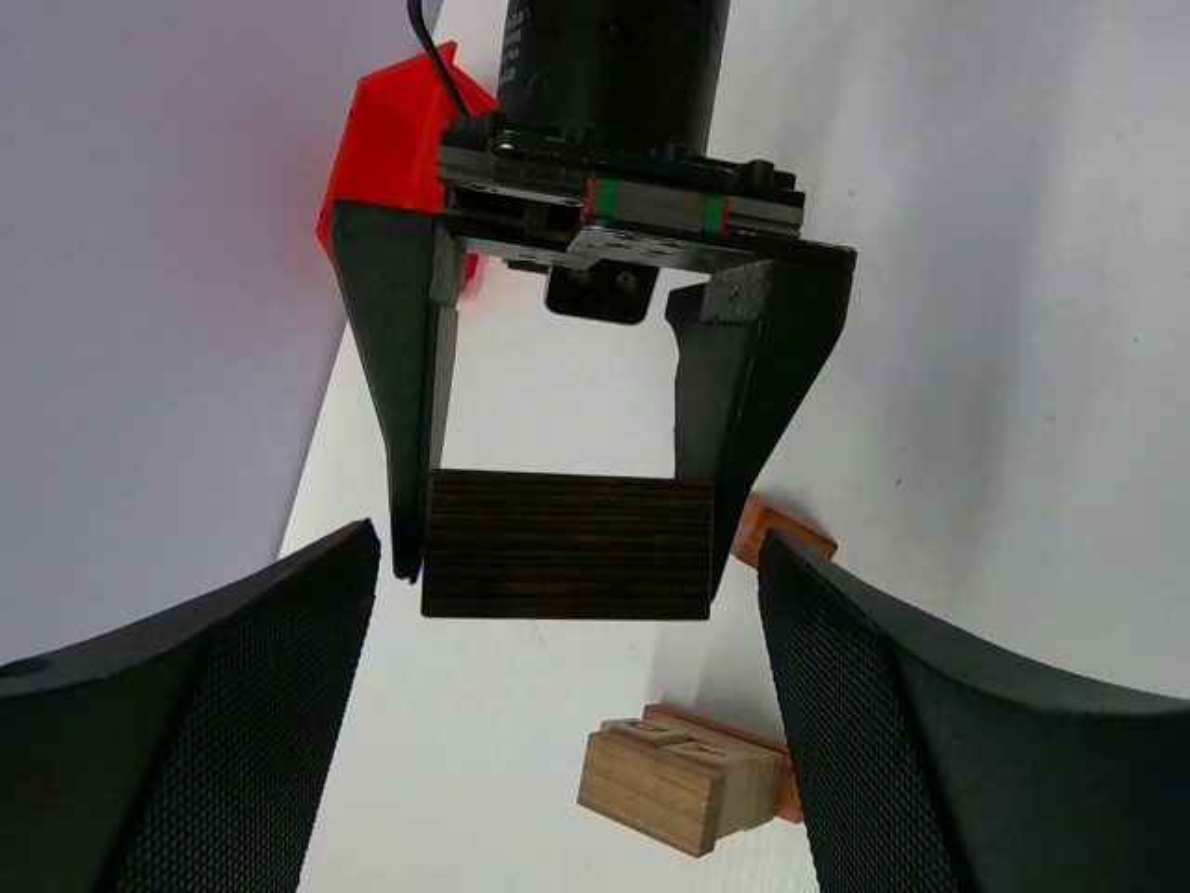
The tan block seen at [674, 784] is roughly 33 millimetres across.
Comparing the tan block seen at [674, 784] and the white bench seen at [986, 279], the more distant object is the white bench.
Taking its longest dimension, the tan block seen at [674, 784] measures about 60 millimetres.
